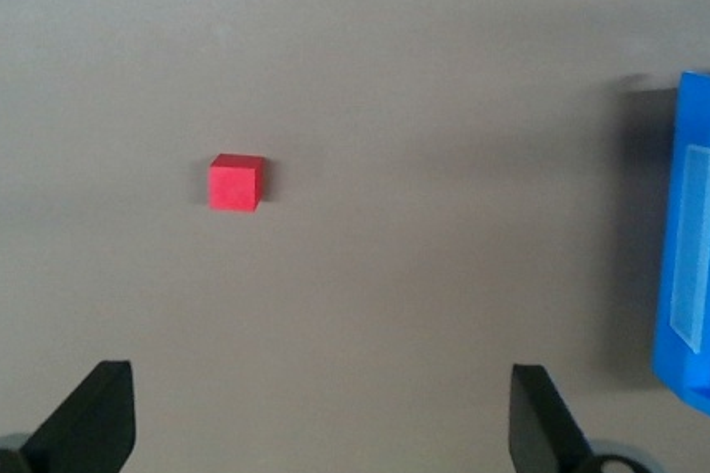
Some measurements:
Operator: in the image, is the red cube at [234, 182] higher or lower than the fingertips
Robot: Higher
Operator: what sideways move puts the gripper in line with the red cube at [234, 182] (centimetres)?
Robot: Left by 8.2 centimetres
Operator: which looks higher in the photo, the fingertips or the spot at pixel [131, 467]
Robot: The fingertips
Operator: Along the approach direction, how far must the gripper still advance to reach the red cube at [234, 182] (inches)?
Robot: 12.4 inches
